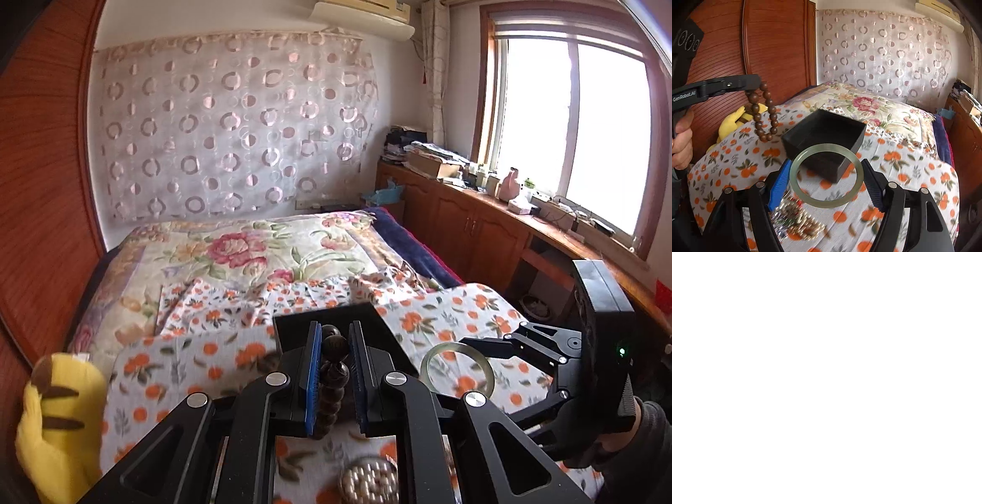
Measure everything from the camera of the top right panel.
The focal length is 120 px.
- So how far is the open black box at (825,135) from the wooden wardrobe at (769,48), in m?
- 0.92 m
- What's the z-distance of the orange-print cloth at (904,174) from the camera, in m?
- 0.20 m
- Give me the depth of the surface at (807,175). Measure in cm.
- 21 cm
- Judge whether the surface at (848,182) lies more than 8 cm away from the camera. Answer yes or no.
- yes
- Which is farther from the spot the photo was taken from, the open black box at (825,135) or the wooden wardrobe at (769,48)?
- the wooden wardrobe
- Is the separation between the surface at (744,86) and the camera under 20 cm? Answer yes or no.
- yes
